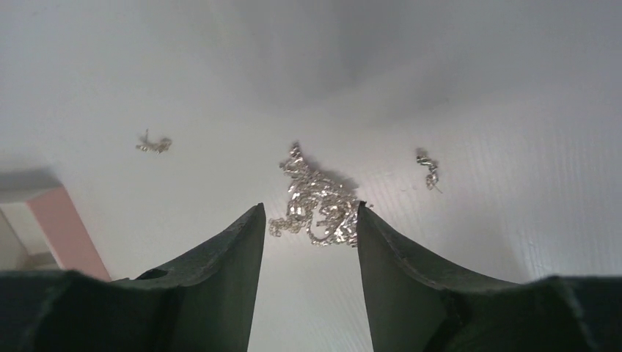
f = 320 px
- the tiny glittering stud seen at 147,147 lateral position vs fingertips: 12.0 centimeters left
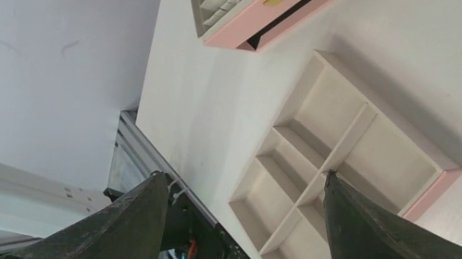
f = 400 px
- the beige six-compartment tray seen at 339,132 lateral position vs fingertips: 8.9 centimeters right
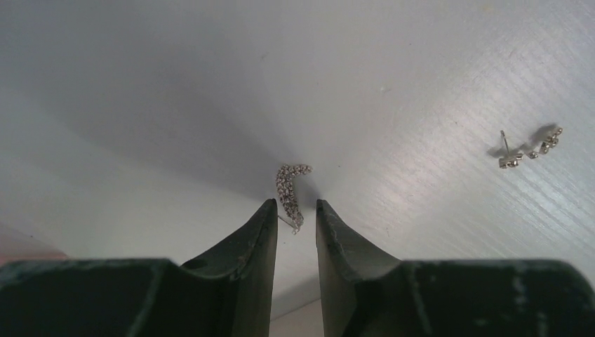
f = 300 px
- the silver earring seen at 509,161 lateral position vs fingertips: 9.2 centimeters right
